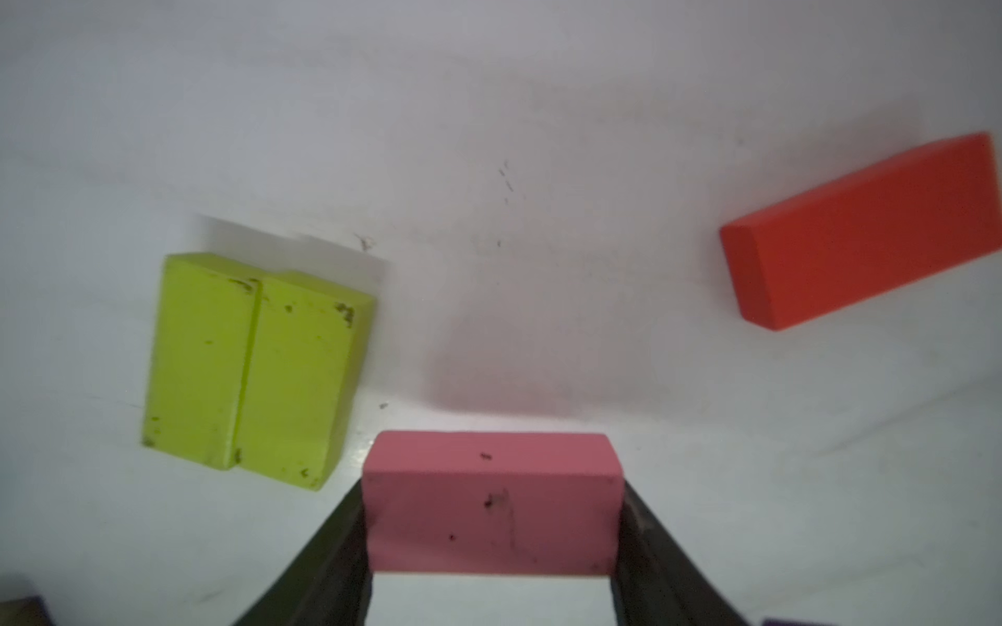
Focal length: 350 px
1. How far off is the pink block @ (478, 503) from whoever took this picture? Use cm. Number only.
7.9
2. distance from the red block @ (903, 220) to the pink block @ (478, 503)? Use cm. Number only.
12.7
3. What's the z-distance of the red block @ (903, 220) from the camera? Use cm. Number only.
9.1
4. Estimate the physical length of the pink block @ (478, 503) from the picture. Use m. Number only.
0.059
